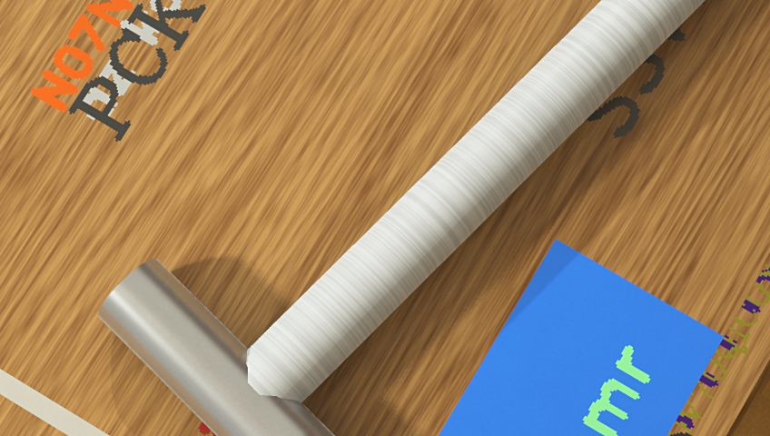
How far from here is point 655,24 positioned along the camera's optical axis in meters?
0.72

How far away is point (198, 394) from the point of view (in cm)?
69.7

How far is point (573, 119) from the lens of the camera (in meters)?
0.72

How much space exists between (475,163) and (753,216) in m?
0.10

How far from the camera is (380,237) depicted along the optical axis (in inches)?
27.83

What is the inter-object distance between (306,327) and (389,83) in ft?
0.31

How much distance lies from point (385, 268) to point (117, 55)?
12.4cm

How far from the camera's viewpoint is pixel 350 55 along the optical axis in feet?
2.44

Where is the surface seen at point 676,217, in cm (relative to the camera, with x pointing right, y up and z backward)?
(9.8, 0.0, -73.2)

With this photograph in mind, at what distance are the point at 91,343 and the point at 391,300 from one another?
0.336 feet

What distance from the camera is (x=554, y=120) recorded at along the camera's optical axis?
2.345 ft

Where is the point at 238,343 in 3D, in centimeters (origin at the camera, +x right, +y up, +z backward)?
(-4.7, -4.1, -70.5)

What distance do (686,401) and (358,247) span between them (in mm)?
120

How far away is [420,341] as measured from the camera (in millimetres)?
723

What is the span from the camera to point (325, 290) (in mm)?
703

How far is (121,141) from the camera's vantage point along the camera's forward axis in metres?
0.74

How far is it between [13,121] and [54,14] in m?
0.04

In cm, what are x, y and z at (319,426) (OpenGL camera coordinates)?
(-2.1, -6.7, -69.8)
